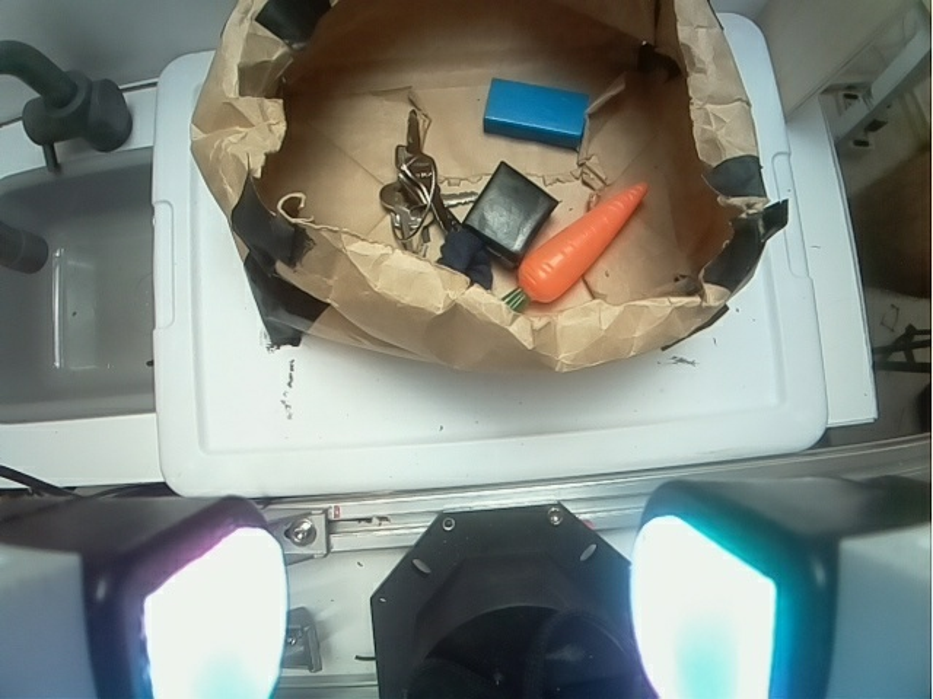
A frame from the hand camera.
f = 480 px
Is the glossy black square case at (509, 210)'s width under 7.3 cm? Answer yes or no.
Yes
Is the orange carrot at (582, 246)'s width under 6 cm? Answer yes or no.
Yes
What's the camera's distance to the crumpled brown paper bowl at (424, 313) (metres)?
0.189 m
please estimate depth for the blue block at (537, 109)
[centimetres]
29.2 cm
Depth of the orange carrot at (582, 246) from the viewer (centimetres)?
27.7 cm
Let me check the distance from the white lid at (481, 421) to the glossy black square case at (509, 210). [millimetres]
128 mm
